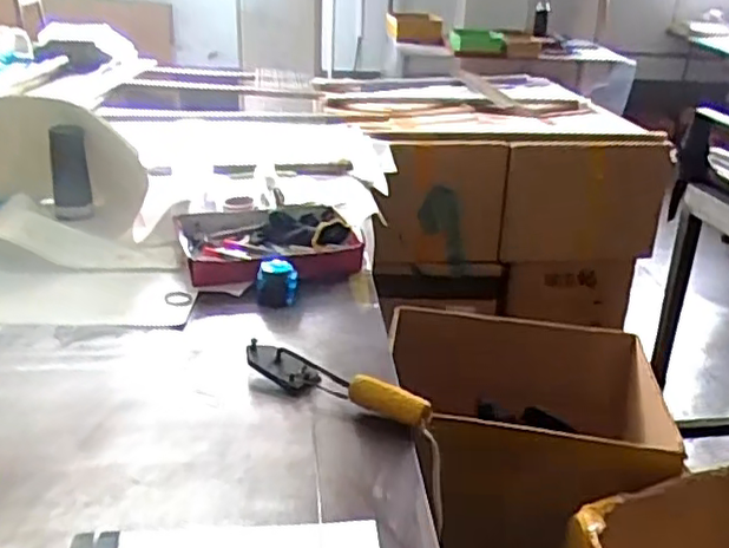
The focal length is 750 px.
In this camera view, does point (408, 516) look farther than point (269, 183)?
No

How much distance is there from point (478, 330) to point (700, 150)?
2.039ft

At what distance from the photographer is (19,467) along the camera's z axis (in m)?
0.822

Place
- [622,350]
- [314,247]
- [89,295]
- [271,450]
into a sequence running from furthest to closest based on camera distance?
[622,350], [314,247], [89,295], [271,450]

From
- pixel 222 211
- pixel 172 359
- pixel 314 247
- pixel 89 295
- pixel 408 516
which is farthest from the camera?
pixel 222 211

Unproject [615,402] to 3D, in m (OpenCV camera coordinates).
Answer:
(0.613, 0.313, 1.827)

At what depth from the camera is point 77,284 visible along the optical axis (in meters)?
1.226

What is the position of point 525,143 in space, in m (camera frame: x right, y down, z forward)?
(0.489, -0.396, 2.270)

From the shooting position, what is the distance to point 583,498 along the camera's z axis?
1.200 meters

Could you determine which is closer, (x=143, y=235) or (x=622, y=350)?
(x=143, y=235)

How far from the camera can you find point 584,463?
1234mm

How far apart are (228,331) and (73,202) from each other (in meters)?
0.652

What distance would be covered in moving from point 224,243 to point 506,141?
117.5 centimetres

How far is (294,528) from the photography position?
73.7 centimetres

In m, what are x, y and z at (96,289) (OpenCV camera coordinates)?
(-0.434, 0.026, 1.208)

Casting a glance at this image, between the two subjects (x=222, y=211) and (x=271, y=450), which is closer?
(x=271, y=450)

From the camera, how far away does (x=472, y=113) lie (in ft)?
8.590

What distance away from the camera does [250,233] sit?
1442mm

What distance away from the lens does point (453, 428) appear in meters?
1.265

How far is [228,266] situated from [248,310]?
103 millimetres

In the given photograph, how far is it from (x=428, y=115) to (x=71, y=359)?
1736 mm

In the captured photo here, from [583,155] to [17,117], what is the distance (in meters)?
1.583

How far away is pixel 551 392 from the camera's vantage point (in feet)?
5.987
